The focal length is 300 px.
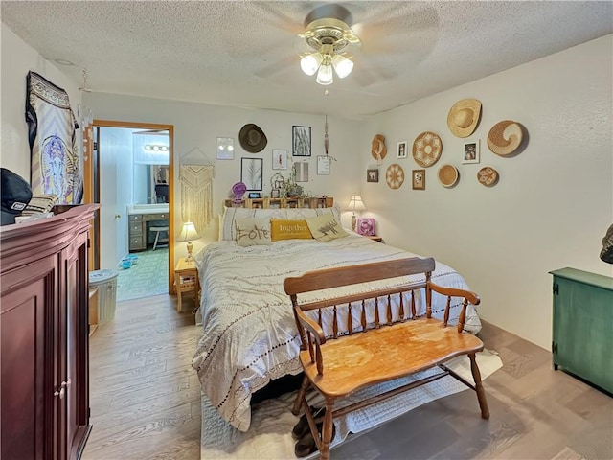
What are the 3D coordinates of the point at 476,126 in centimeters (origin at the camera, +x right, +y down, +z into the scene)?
(166, -101, 295)

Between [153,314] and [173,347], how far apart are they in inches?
31.8

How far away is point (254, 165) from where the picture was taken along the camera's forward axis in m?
4.04

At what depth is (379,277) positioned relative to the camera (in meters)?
1.93

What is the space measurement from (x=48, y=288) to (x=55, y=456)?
2.12 feet

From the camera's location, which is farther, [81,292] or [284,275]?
[284,275]

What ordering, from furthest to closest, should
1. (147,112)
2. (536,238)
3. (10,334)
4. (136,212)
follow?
(136,212), (147,112), (536,238), (10,334)

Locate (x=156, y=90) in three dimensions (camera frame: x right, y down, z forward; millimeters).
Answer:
(-1593, -1481, 3215)

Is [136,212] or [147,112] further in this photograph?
[136,212]

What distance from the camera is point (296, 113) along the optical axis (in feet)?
13.8

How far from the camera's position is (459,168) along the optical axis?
319cm

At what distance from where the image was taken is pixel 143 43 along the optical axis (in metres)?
2.14

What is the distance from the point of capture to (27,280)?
881 millimetres

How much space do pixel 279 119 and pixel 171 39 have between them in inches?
84.4

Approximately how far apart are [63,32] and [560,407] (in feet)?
13.0

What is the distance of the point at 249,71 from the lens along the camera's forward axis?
2.65 metres

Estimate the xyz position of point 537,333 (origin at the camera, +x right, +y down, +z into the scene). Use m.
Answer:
(1.98, 0.89, 2.59)

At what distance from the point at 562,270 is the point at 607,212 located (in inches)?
19.5

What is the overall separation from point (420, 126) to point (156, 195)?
573 centimetres

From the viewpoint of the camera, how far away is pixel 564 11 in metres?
1.76

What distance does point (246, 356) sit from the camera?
163 centimetres

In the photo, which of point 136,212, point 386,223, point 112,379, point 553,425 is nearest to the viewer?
point 553,425

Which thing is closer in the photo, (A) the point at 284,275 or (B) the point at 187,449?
(B) the point at 187,449
